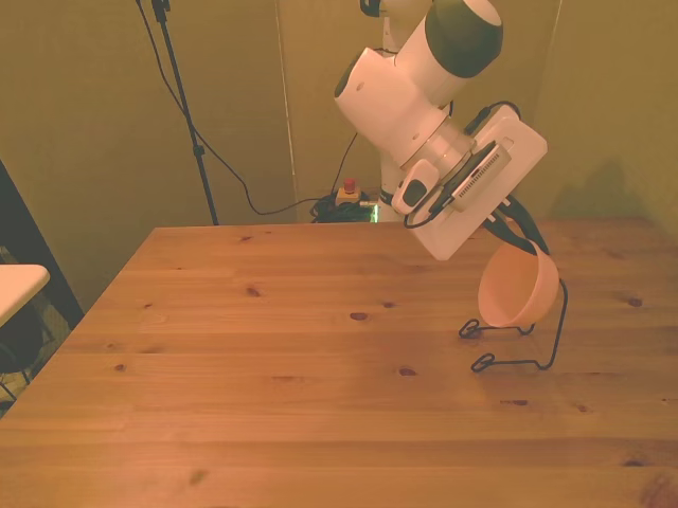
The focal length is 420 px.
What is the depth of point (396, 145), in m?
0.508
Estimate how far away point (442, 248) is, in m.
0.535
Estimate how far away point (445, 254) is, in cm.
53.7
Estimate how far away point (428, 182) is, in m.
0.506
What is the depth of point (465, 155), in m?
0.496
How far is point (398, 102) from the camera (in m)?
0.485
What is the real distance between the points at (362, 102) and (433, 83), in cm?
9.9
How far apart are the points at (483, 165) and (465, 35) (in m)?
0.150
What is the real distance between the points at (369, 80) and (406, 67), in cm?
7.7
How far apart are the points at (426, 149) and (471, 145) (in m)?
0.057
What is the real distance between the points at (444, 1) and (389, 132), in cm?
15.6
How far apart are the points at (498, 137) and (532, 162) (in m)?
0.053
